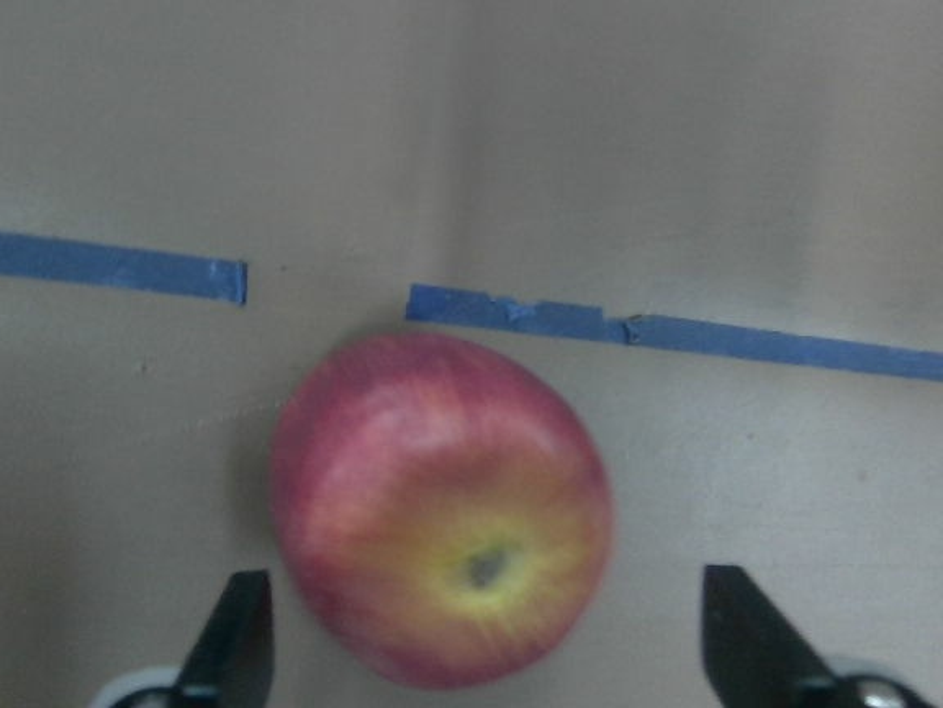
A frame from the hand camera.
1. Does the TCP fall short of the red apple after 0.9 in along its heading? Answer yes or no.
No
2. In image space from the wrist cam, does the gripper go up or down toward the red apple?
Up
